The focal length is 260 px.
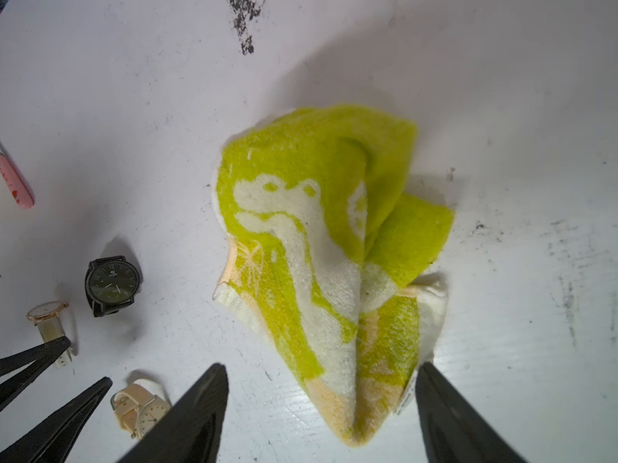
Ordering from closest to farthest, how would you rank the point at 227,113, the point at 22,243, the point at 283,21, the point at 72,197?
the point at 283,21 < the point at 227,113 < the point at 72,197 < the point at 22,243

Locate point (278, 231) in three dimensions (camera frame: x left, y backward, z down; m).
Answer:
(0.018, -0.155, 0.000)

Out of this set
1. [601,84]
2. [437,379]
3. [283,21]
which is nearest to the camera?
[437,379]

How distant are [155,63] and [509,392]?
1.197 feet

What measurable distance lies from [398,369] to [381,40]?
19.4cm

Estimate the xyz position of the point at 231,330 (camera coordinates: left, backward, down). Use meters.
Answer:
(0.069, -0.239, 0.083)

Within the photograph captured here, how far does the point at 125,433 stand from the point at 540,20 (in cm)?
50.7

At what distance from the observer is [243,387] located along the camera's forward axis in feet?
0.79

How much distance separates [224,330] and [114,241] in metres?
0.16

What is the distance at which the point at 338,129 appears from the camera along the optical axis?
10.9 cm

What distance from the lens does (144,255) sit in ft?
0.90

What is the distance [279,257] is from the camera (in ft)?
0.55

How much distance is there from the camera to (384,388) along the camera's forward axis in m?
0.15

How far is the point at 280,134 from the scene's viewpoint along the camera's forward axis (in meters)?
0.12

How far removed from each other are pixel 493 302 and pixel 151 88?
32.1 cm

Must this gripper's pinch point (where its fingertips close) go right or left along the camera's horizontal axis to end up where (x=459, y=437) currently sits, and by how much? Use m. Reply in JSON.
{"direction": "right", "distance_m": 0.033}

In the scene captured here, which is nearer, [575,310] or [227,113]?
[575,310]

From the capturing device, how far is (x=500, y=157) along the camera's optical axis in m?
0.14

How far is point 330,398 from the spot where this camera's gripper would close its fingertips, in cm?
4.9

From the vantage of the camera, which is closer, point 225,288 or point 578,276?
point 578,276

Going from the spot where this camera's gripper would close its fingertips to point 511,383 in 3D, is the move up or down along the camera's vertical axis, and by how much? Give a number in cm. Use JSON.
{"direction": "down", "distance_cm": 3.7}

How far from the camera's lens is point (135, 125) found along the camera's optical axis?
26.1 centimetres

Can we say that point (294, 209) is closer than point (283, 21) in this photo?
Yes

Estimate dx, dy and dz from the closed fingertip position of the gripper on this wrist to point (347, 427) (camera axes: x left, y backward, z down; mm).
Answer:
(-15, -41, 46)

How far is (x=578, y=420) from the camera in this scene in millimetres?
143

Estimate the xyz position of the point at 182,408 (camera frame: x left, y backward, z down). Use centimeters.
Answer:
(3.4, -7.3, 4.5)

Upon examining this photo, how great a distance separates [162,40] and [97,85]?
9.7cm
